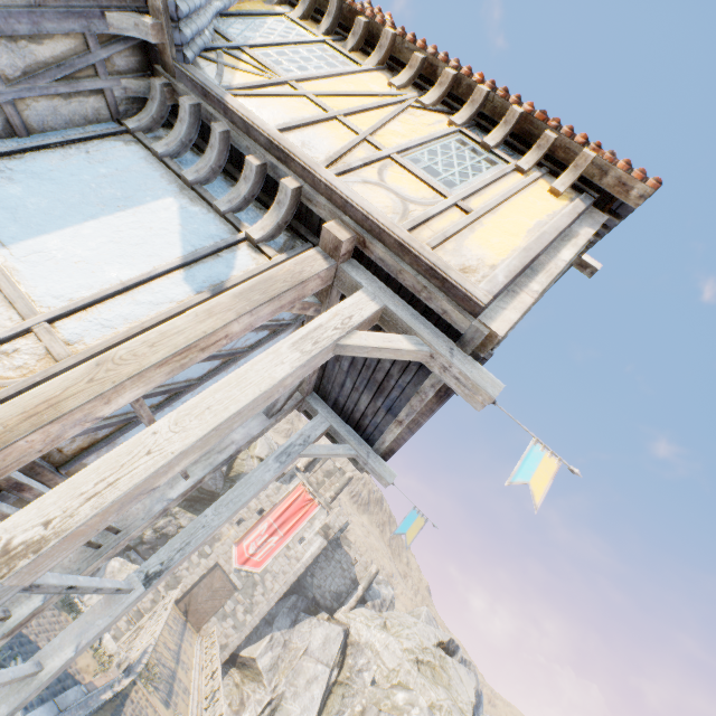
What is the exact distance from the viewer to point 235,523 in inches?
1273

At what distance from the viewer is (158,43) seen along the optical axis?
11.5 ft

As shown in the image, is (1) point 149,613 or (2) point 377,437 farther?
(1) point 149,613

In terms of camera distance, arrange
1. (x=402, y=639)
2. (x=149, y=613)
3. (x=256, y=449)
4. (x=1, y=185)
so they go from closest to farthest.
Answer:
(x=1, y=185)
(x=149, y=613)
(x=402, y=639)
(x=256, y=449)

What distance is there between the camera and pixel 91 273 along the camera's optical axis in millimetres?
2826

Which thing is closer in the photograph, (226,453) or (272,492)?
(226,453)

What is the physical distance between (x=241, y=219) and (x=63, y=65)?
6.91 feet

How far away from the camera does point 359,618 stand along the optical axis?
34000 millimetres

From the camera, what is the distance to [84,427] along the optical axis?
2.25m

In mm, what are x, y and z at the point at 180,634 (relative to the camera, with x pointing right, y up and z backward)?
(-11586, -18091, -23391)

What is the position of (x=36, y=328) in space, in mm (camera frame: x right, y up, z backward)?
(-2200, 203, -2449)

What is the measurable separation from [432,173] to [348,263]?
145cm

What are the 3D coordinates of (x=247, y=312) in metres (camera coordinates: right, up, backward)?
(-0.84, 0.35, -2.74)

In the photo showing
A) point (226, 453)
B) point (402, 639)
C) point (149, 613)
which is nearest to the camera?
point (226, 453)

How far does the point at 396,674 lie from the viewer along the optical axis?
3038cm

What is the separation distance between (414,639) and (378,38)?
138 ft

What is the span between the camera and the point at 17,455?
6.55ft

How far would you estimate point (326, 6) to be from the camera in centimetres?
528

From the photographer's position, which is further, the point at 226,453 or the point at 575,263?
the point at 575,263

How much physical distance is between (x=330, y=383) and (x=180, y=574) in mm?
33065

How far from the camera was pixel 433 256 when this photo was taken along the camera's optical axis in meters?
2.94

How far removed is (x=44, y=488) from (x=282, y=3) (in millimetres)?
7079

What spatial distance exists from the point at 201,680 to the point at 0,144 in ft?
87.6
